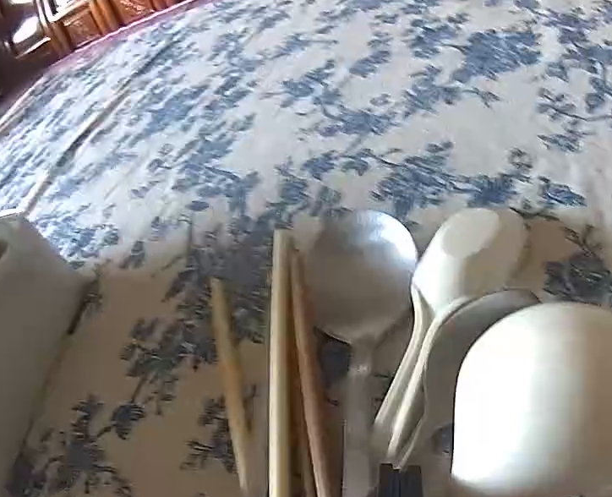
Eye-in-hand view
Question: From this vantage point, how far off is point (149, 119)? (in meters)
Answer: 0.39 m

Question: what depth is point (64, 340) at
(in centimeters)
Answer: 24 cm

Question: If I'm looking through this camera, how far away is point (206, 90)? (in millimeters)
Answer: 376 mm

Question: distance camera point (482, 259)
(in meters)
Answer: 0.16 m

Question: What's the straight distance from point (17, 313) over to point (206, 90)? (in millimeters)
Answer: 224 mm

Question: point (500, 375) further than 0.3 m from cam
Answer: no

